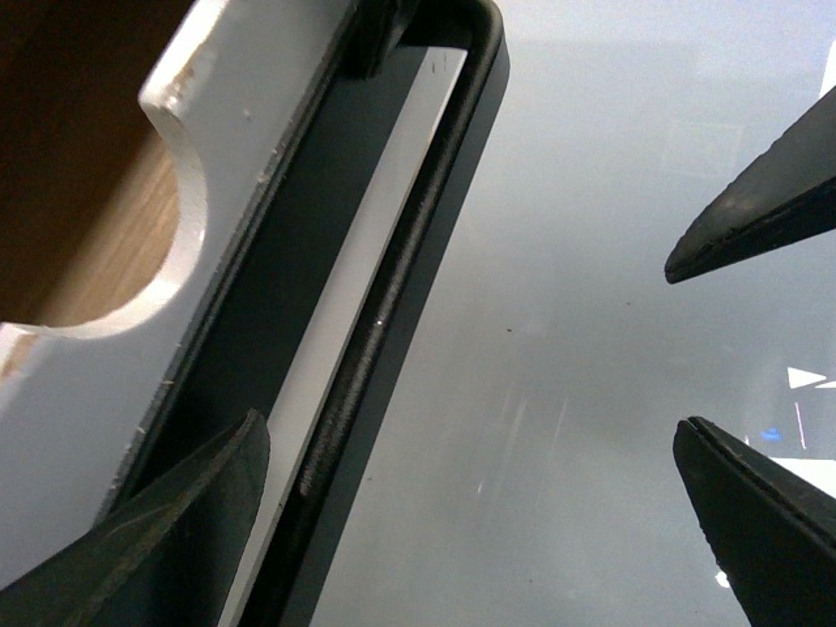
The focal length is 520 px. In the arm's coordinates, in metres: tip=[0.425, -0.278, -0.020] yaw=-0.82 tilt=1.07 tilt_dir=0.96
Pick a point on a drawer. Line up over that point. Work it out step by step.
Drawer: pixel (248, 144)
Going straight down, the gripper lands at: (555, 530)
Offset right in the image ~ -0.025 m
Offset up in the image ~ 0.039 m
Image right, in the arm's axes = (cos(yaw), sin(yaw)) = (cos(-0.82), sin(-0.82)) = (0.682, -0.731)
Image up, in the arm's axes = (-sin(yaw), cos(yaw)) = (0.731, 0.682)
Move = offset right * image right + offset up * image up = -0.025 * (0.682, -0.731) + 0.039 * (0.731, 0.682) = (0.011, 0.045) m
Goal = tip + move = (0.425, -0.278) + (0.011, 0.045) = (0.436, -0.233) m
Length of the move = sqrt(0.011**2 + 0.045**2) = 0.046 m
Already lined up (within 0.02 m)? 0.046 >= 0.02, so no
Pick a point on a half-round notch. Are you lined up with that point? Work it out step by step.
Half-round notch: pixel (98, 248)
Going straight down, the gripper lands at: (555, 530)
Offset right in the image ~ -0.142 m
Offset up in the image ~ 0.086 m
Image right, in the arm's axes = (cos(yaw), sin(yaw)) = (cos(-0.82), sin(-0.82)) = (0.682, -0.731)
Image up, in the arm's axes = (-sin(yaw), cos(yaw)) = (0.731, 0.682)
Move = offset right * image right + offset up * image up = -0.142 * (0.682, -0.731) + 0.086 * (0.731, 0.682) = (-0.034, 0.162) m
Goal = tip + move = (0.425, -0.278) + (-0.034, 0.162) = (0.391, -0.116) m
Length of the move = sqrt((-0.034)**2 + 0.162**2) = 0.166 m
Lined up (within 0.02 m)? 0.166 >= 0.02, so no
